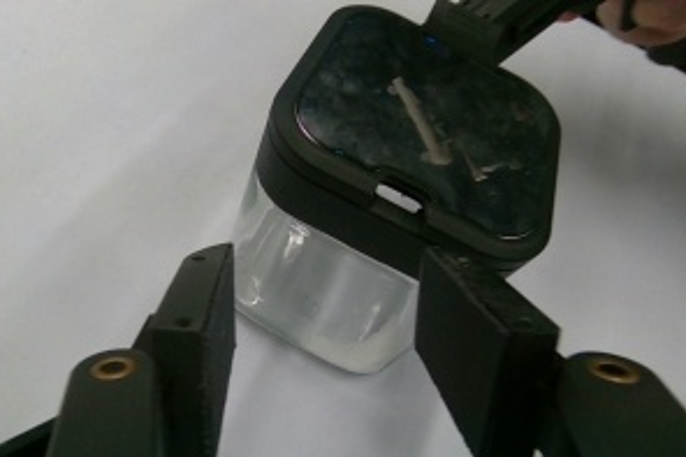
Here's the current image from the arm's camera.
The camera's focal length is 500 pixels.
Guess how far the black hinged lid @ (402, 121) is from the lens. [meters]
0.125

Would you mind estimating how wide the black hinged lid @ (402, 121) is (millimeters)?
72

